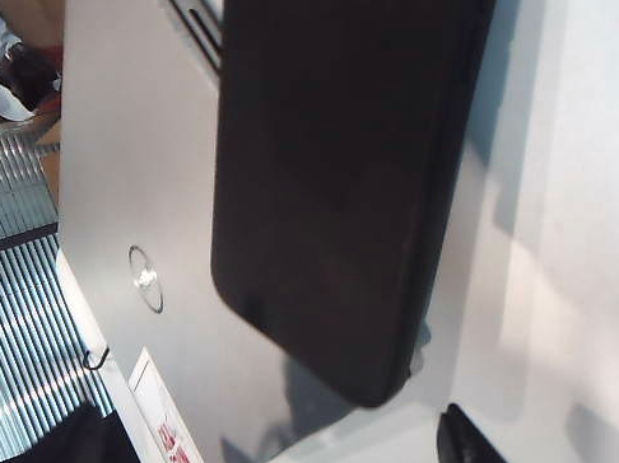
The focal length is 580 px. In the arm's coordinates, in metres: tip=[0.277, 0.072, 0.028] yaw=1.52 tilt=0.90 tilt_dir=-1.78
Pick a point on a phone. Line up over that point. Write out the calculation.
Phone: pixel (353, 139)
Going straight down, the gripper lands at: (546, 274)
Offset right in the image ≈ -0.044 m
Offset up in the image ≈ 0.027 m
Image right, in the arm's axes = (cos(yaw), sin(yaw)) = (cos(1.52), sin(1.52)) = (0.051, 0.999)
Image up, in the arm's axes = (-sin(yaw), cos(yaw)) = (-0.999, 0.051)
Move = offset right × image right + offset up × image up = -0.044 × (0.051, 0.999) + 0.027 × (-0.999, 0.051) = (-0.029, -0.043) m
Goal = tip + move = (0.277, 0.072) + (-0.029, -0.043) = (0.248, 0.029) m
Length of the move = √((-0.029)² + (-0.043)²) = 0.052 m
Lined up before the move (within 0.02 m)? 0.052 ≥ 0.02, so no
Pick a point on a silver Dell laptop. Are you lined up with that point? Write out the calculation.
Silver Dell laptop: pixel (134, 216)
Going straight down, the gripper lands at: (546, 274)
Offset right in the image ≈ -0.215 m
Offset up in the image ≈ -0.061 m, ignoring height (the point only appears above the landing spot because of the viewpoint)
Image right, in the arm's axes = (cos(yaw), sin(yaw)) = (cos(1.52), sin(1.52)) = (0.051, 0.999)
Image up, in the arm's axes = (-sin(yaw), cos(yaw)) = (-0.999, 0.051)
Move = offset right × image right + offset up × image up = -0.215 × (0.051, 0.999) + (-0.061) × (-0.999, 0.051) = (0.050, -0.218) m
Goal = tip + move = (0.277, 0.072) + (0.050, -0.218) = (0.327, -0.146) m
Length of the move = √(0.050² + (-0.218)²) = 0.224 m
Lined up (within 0.02 m)? 0.224 ≥ 0.02, so no
